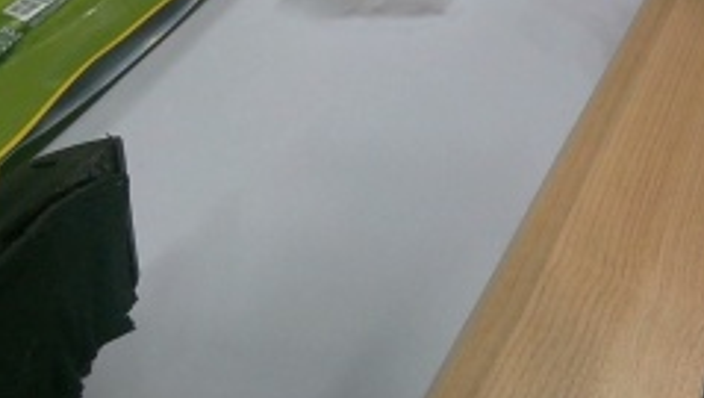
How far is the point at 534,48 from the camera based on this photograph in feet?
0.718

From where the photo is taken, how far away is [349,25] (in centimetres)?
22.1

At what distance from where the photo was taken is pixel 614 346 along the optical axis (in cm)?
16.9

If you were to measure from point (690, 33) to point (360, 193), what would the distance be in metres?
0.184

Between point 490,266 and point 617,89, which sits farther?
point 617,89

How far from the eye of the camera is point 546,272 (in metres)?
0.184

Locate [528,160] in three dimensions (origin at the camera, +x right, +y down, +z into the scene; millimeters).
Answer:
(52, -11, 185)

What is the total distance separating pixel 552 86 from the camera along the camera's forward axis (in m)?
0.206

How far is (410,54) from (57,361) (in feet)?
0.532

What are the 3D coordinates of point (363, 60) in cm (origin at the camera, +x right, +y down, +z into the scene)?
(0.4, -4.6, 20.9)

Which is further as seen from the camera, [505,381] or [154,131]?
[154,131]

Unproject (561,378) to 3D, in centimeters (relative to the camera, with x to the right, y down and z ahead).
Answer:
(5.3, 4.5, 16.3)

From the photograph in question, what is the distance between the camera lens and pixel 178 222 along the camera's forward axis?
6.48 inches

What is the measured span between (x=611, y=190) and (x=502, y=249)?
2.48 inches

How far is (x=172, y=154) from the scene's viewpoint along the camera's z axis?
7.03 inches

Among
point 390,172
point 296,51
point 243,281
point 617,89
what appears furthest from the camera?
point 617,89

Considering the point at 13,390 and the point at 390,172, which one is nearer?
the point at 13,390

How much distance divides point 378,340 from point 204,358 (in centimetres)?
3.8

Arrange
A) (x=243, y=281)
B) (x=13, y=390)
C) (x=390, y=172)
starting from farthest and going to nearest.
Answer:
1. (x=390, y=172)
2. (x=243, y=281)
3. (x=13, y=390)

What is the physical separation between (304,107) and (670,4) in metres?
0.191

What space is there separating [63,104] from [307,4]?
0.093 metres

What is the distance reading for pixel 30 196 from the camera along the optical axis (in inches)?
2.95

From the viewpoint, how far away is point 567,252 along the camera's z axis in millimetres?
188
